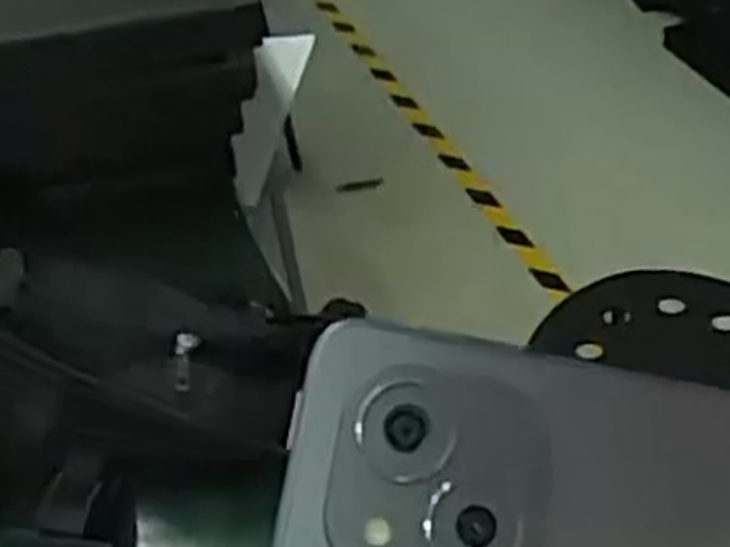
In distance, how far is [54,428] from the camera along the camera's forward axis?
763mm

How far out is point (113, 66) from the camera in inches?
38.97

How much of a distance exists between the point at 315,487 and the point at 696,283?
1.181 metres

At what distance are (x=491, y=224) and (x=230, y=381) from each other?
157.6cm

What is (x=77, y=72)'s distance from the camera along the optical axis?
3.240ft

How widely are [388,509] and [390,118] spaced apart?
2.506m

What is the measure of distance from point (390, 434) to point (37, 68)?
0.864 m

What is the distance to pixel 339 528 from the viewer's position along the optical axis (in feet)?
0.574

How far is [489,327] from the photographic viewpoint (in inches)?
83.11

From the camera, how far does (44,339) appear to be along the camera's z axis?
30.85 inches

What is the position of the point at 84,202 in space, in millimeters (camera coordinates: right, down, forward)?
(-243, -64, 1039)

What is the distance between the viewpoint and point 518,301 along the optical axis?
2123 millimetres

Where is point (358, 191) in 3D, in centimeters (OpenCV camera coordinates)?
(-0.6, -16.7, 233.3)

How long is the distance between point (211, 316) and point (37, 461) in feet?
0.465

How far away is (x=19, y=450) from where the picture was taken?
0.768m

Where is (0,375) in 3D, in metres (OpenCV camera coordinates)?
(-0.236, 0.067, 0.786)

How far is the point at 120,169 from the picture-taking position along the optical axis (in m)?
1.041

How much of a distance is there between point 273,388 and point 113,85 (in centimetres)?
39.2
